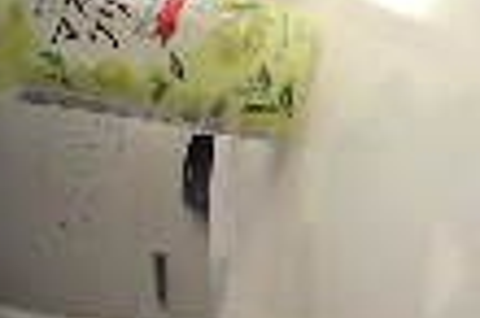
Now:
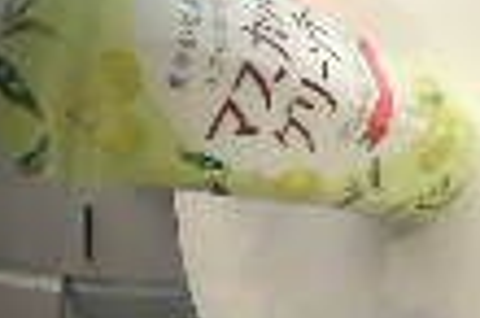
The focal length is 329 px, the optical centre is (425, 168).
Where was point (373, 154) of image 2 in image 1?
[167, 48]
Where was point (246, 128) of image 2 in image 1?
[72, 34]
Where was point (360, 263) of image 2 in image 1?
[263, 204]
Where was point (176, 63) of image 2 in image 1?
[38, 2]
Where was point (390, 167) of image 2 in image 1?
[190, 60]
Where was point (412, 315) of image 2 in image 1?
[282, 241]
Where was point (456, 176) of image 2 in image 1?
[275, 70]
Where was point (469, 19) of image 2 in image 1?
out of view
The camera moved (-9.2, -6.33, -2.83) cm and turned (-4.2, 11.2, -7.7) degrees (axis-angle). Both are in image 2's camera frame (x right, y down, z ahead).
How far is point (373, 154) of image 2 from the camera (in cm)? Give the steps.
In image 1: (167, 48)
Lens distortion: too large to triangulate
Depth ≈ 10.3 cm
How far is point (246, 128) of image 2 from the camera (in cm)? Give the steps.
In image 1: (72, 34)
Lens distortion: too large to triangulate
Depth ≈ 7.2 cm
